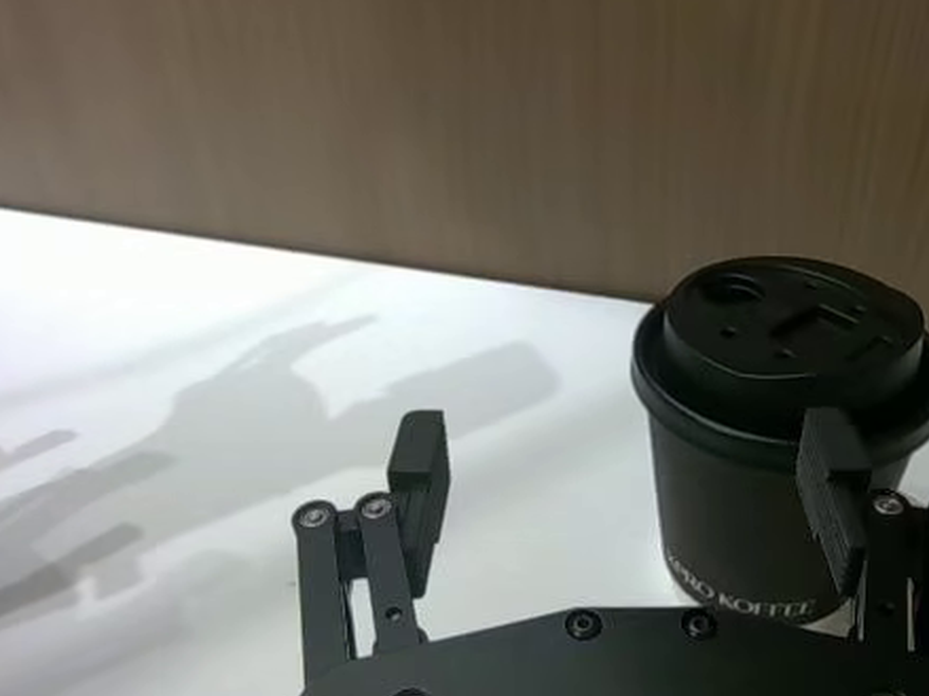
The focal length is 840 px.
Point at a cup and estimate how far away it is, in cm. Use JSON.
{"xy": [737, 449], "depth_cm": 21.4}
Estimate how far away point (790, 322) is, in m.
0.237
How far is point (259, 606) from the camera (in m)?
0.295
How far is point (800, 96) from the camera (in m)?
0.373
